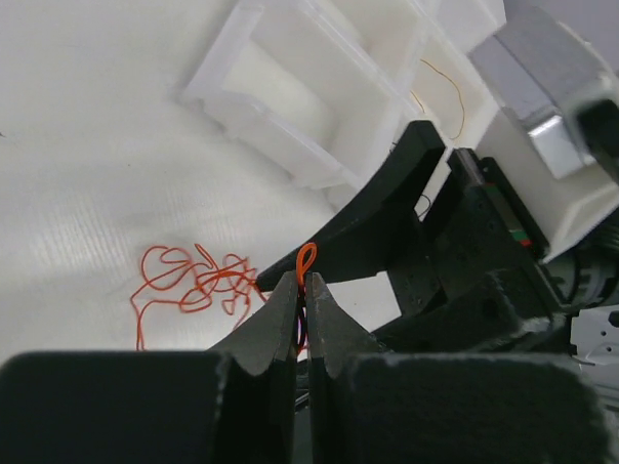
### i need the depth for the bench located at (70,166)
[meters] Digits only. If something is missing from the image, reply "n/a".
0.308

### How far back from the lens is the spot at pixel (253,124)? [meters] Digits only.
0.351

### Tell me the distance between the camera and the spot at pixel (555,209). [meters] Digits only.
0.138

